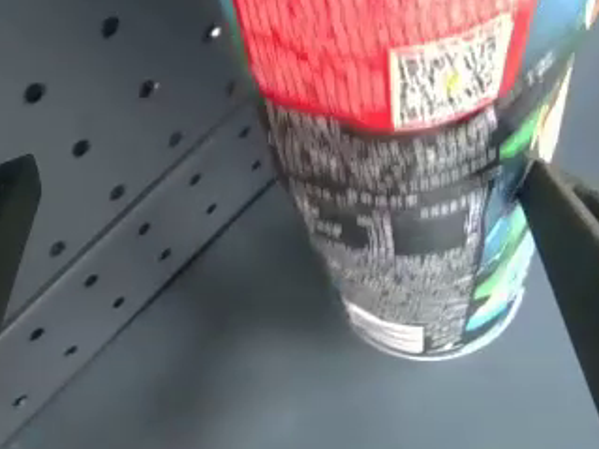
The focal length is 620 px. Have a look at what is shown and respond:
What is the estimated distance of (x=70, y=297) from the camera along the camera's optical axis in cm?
20.1

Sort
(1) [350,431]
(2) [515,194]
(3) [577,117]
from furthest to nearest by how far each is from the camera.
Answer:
1. (3) [577,117]
2. (1) [350,431]
3. (2) [515,194]

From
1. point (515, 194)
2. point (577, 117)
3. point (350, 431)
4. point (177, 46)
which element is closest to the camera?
point (515, 194)

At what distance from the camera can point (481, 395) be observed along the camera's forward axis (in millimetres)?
219

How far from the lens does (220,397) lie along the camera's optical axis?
225 mm

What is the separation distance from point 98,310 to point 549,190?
0.159m

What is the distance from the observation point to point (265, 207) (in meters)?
0.254

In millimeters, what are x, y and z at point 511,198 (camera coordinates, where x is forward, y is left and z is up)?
(125, -41, 5)

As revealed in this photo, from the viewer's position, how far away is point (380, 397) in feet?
0.726

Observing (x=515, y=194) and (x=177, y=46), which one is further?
(x=177, y=46)

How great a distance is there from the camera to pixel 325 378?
225mm

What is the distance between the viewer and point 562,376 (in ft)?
0.721

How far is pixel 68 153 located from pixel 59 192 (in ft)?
0.043

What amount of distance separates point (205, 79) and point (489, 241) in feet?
0.321

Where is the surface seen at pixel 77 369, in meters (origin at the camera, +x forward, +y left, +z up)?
(0.231, 0.085, -0.056)

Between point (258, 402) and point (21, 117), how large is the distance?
0.132 m

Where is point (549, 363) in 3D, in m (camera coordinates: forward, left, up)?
(0.222, -0.085, -0.048)

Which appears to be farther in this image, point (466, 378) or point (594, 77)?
point (594, 77)

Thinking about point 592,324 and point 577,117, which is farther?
point 577,117

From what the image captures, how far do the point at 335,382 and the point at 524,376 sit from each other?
2.53 inches

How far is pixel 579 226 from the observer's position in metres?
0.108

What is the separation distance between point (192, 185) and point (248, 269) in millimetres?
48

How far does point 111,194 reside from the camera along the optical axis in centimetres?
18.8
